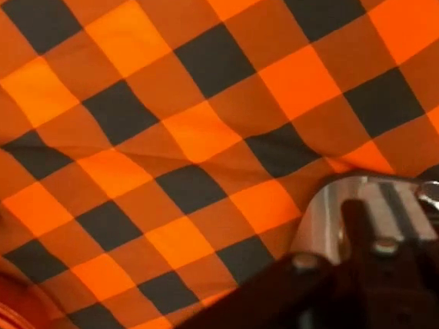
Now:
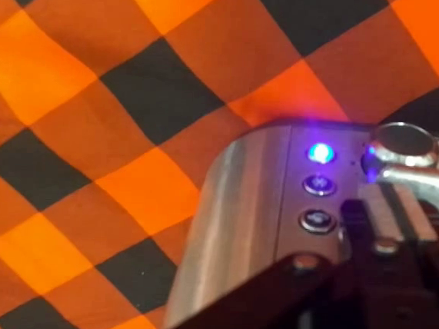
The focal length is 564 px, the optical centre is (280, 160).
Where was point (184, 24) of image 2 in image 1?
[304, 114]
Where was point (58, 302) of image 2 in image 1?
[184, 275]
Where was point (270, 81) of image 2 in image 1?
[350, 149]
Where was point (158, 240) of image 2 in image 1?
[262, 238]
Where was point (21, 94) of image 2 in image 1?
[193, 145]
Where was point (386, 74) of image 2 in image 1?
[420, 150]
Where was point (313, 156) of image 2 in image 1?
hidden
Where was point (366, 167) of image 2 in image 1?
hidden
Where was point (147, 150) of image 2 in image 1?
[266, 183]
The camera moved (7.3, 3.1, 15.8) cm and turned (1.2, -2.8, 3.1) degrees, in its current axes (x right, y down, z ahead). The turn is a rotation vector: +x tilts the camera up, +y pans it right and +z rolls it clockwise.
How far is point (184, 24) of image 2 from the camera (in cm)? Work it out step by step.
Same point in image 1: (304, 114)
Lens distortion: small
Without the rotation = (304, 114) rotated by (-1.2, 2.8, -3.1) degrees = (329, 124)
Shift in x = 329 - 184 = 145 px
Pixels from centre = 329 - 280 = 49 px
Depth = (focal length × move right - pixels from centre × move ahead) / shift = (564 × 7.3 - 49 × 15.8) / 145 = (4117.2 - 774.2) / 145 = 3343 / 145 = 23.1 cm
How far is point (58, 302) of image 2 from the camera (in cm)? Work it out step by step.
Same point in image 1: (184, 275)
Lens distortion: small
Without the rotation = (184, 275) rotated by (-1.2, 2.8, -3.1) degrees = (218, 291)
Shift in x = 218 - 58 = 160 px
Pixels from centre = 218 - 280 = -62 px
Depth = (focal length × move right - pixels from centre × move ahead) / shift = (564 × 7.3 - (-62) × 15.8) / 160 = (4117.2 - (-979.6)) / 160 = 5096.8 / 160 = 31.9 cm
